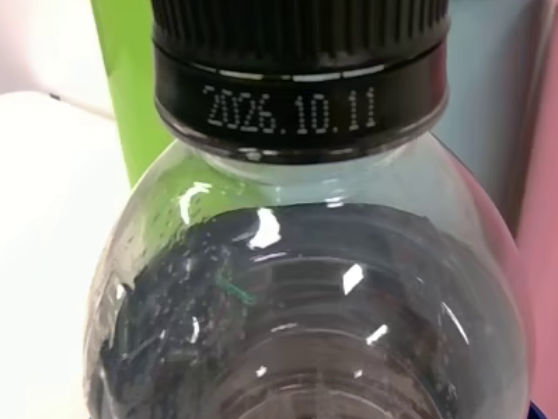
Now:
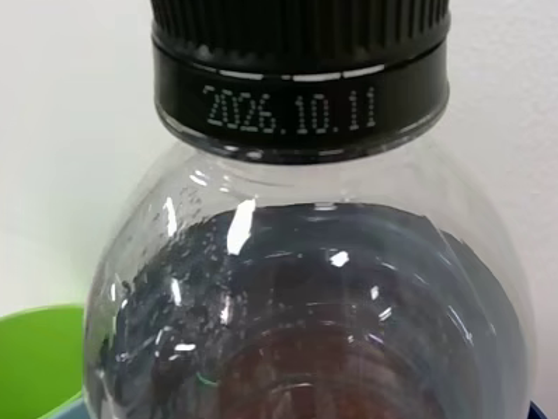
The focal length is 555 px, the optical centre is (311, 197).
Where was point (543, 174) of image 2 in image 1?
out of view
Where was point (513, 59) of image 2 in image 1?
out of view
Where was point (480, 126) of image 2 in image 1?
out of view
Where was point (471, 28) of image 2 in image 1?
out of view
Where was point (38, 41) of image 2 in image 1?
out of view
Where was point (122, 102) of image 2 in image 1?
out of view
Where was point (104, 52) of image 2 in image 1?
out of view
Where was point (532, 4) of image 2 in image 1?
out of view
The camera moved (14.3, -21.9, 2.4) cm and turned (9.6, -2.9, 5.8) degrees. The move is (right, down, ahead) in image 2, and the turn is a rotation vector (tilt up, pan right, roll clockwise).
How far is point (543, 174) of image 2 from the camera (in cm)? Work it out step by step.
Match in image 1: out of view, so can't triangulate
Depth ≈ 19.6 cm
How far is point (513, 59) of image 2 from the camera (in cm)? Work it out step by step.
Match in image 1: out of view, so can't triangulate
Depth ≈ 18.8 cm
